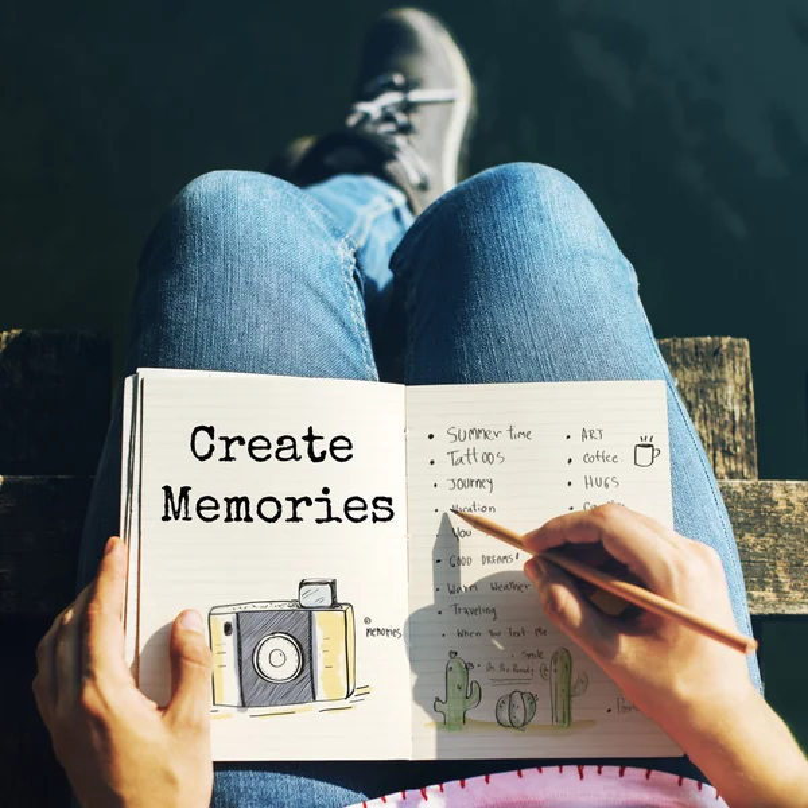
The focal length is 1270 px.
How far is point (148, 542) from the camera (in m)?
0.685
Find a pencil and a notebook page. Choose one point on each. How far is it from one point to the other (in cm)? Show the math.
Pencil: pixel (618, 586), depth ≈ 64.1 cm
Notebook page: pixel (282, 559), depth ≈ 68.9 cm
Gap across the image ≈ 17.5 cm
Depth gap = 68.9 - 64.1 = 4.8 cm
Distance = sqrt(gap across the image^2 + depth gap^2) = sqrt(17.5^2 + 4.8^2) = 18.1 cm
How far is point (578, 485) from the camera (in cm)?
70.3
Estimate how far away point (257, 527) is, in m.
0.689
